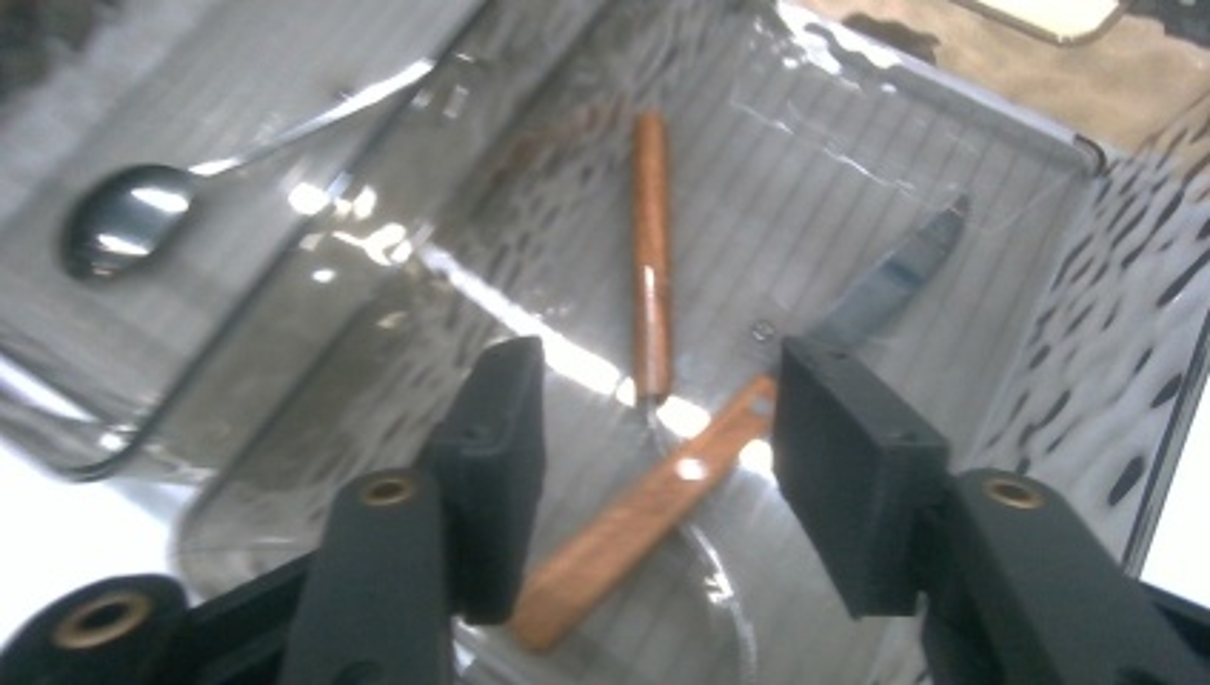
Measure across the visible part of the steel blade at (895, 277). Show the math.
Actual size ≈ 1.6 cm
Opposite edges: (880, 262), (914, 296)
Apparent size = √((914 − 880)² + (296 − 262)²) = 48 px
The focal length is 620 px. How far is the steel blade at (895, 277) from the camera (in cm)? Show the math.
Distance = focal length × actual size / apparent size = 620 × 1.6 / 48 = 20.7 cm
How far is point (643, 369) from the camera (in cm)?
19.2
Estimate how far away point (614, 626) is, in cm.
17.8
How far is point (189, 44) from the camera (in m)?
0.24
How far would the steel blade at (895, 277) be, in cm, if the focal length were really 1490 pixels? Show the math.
Distance = focal length × actual size / apparent size = 1490 × 1.6 / 48 = 49.7 cm
